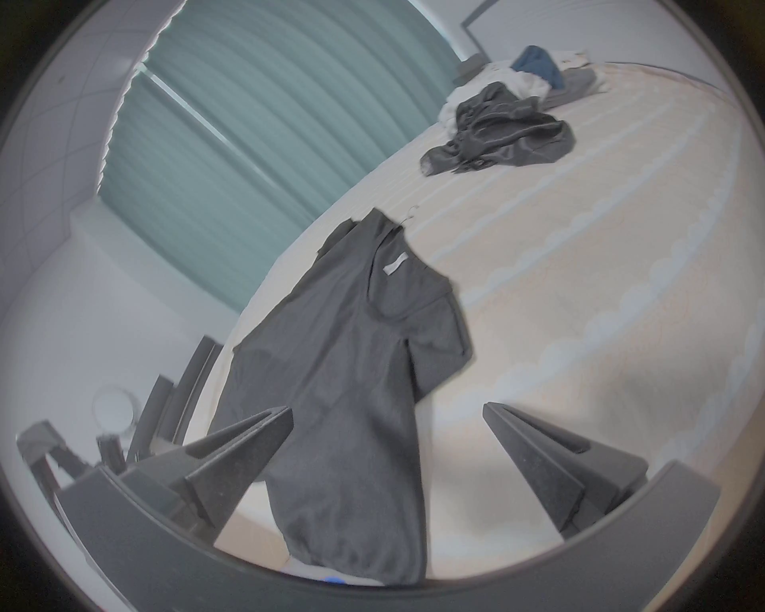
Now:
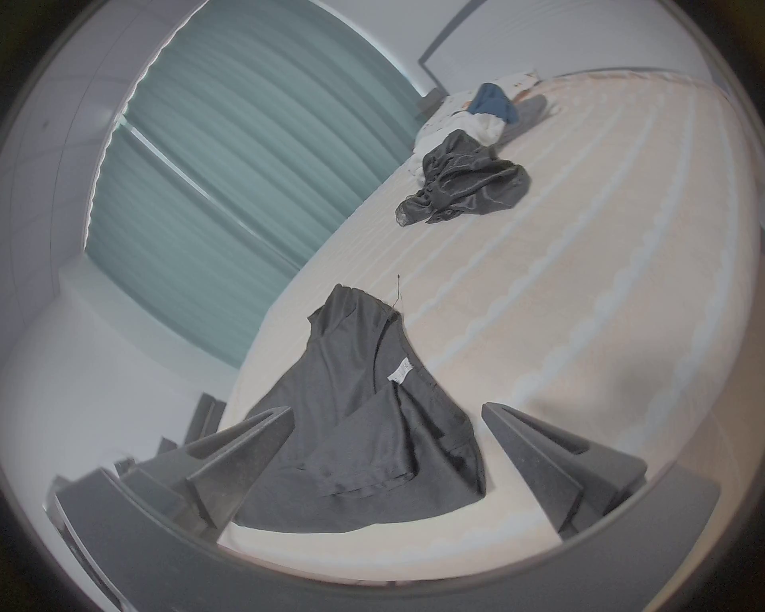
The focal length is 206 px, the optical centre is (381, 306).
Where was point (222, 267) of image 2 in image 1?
[235, 214]
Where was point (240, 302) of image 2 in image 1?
[250, 250]
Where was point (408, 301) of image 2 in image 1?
[420, 246]
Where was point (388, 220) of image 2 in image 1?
[411, 171]
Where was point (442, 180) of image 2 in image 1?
[476, 127]
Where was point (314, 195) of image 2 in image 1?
[337, 147]
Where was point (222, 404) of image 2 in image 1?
[220, 346]
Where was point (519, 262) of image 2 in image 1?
[559, 213]
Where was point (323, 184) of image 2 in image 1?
[347, 137]
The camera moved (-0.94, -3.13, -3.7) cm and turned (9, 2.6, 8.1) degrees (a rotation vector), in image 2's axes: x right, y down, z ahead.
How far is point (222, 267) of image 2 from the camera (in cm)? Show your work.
In image 1: (235, 214)
Lens distortion: too large to triangulate
Depth: about 158.1 cm
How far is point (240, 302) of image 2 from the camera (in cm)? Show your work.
In image 1: (250, 250)
Lens distortion: too large to triangulate
Depth: about 180.4 cm
